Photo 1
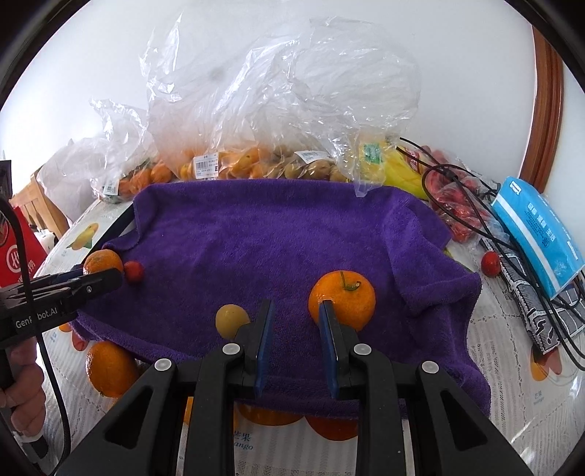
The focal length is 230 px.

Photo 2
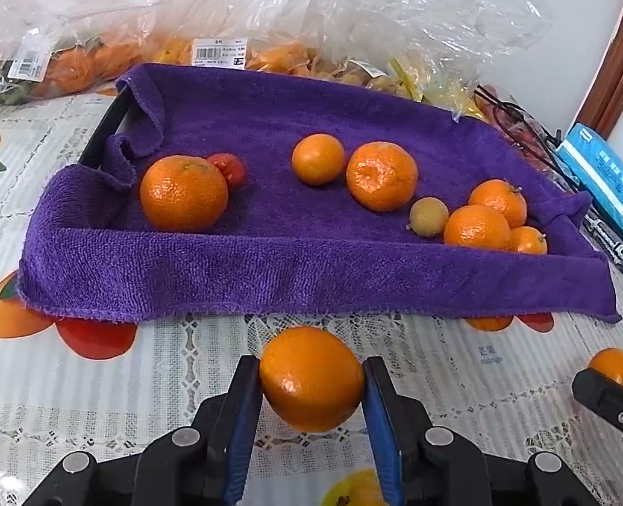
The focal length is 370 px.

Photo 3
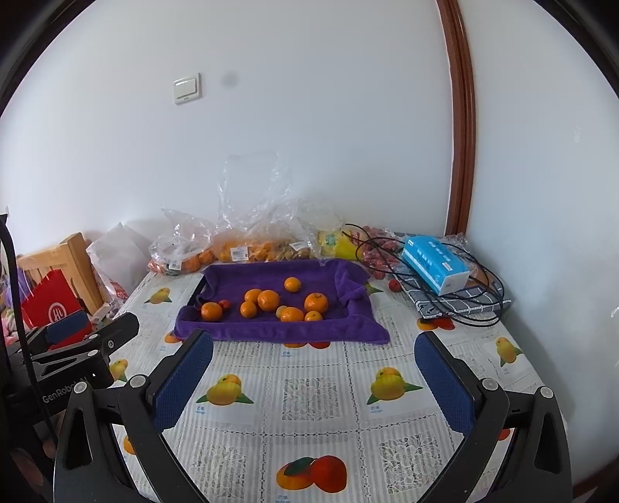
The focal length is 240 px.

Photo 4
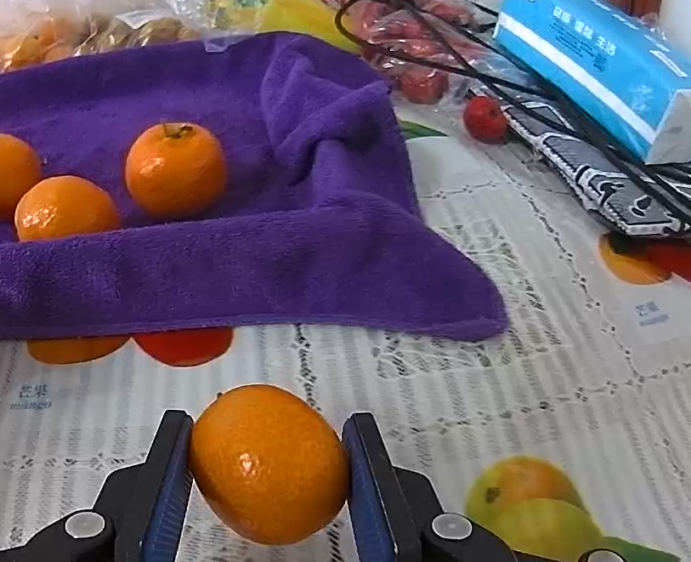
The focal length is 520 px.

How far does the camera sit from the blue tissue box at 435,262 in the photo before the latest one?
45.7 cm
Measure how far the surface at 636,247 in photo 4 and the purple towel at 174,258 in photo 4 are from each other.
20.9 cm
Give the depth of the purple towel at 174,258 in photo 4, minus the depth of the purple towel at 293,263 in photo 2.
2.6 cm
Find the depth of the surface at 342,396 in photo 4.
16.9 cm
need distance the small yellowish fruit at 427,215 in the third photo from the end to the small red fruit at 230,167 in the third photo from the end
11.7 cm
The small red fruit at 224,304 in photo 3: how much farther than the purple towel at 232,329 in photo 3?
7.0 cm
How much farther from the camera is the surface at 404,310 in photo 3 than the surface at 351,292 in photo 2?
28.6 cm
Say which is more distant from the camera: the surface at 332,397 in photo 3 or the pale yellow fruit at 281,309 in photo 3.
the pale yellow fruit at 281,309 in photo 3
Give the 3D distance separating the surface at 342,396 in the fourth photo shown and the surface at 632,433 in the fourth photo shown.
10.7 cm
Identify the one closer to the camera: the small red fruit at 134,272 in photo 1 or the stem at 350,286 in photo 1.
the stem
